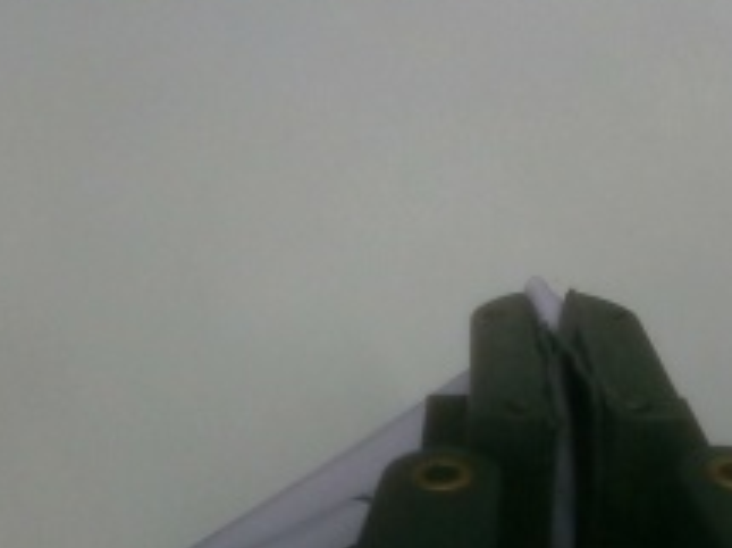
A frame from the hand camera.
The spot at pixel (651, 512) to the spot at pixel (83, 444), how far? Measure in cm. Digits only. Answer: 18.1
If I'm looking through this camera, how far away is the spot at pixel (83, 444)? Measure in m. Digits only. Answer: 0.217
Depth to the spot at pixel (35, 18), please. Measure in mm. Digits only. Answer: 304
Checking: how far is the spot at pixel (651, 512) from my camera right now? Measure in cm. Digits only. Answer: 7.2
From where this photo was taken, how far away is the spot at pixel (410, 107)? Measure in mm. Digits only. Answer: 248
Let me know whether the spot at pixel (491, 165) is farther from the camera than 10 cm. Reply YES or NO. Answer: YES
